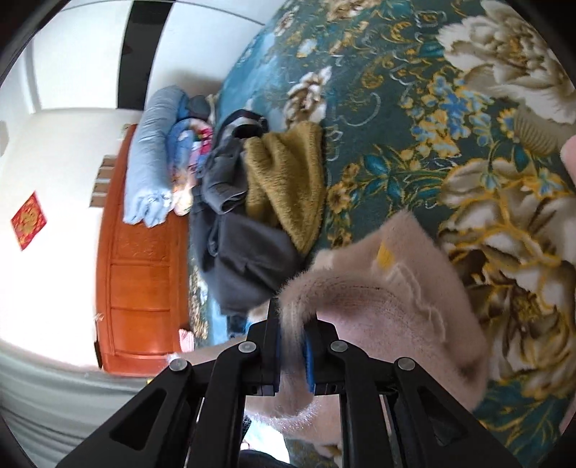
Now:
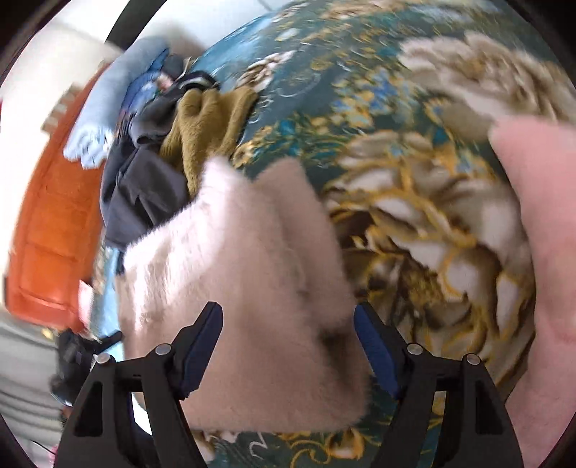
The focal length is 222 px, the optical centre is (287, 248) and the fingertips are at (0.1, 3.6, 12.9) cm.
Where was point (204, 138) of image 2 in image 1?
[292, 190]
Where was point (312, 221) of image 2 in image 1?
[441, 271]
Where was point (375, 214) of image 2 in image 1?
[486, 251]
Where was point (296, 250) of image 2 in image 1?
[436, 305]
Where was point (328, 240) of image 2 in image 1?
[457, 286]
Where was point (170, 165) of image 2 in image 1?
[264, 224]
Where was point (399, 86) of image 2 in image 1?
[465, 98]
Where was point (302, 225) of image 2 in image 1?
[435, 278]
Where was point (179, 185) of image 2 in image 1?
[283, 242]
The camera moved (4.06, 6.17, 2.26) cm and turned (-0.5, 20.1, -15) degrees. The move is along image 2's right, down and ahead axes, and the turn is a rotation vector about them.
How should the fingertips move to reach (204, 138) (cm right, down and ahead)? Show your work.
Match in image 1: (292, 190)
Lens distortion: too large to triangulate
Depth ~ 26.8 cm
Right of the camera ~ -11.6 cm
Down from the camera ~ -15.5 cm
From the fingertips = (right, down, depth) - fingertips = (-11.6, -15.5, 26.8) - (0.1, 3.6, 12.9) = (-11.7, -19.1, 13.9) cm
Between the fingers? no
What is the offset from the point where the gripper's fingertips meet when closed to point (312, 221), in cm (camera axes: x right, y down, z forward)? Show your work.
Match in image 1: (441, 271)
Lens distortion: too large to triangulate
Depth ~ 15.2 cm
Right of the camera = (x - centre x) * depth / focal length = (312 - 287) * 15.2 / 222 = 1.7 cm
Down from the camera = (y - centre y) * depth / focal length = (221 - 248) * 15.2 / 222 = -1.8 cm
From the fingertips = (right, down, depth) - fingertips = (1.7, -1.8, 15.2) - (0.1, 3.6, 12.9) = (1.6, -5.4, 2.3) cm
Between the fingers? no
